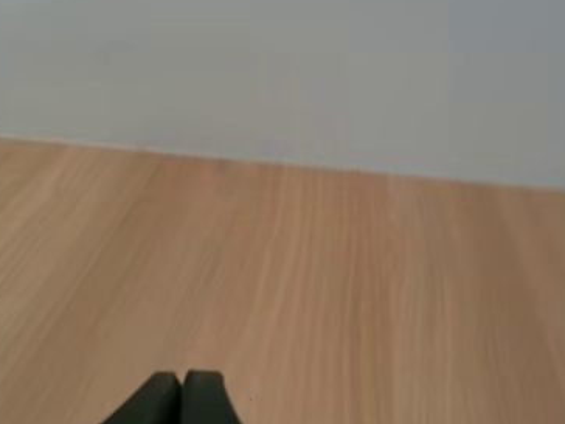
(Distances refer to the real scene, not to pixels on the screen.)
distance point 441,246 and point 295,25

about 18.3 centimetres

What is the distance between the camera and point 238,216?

about 41.7 centimetres

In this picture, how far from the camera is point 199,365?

about 29.9 centimetres

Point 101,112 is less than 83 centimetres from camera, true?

yes

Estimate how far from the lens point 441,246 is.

about 40.1 centimetres

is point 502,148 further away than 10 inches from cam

yes

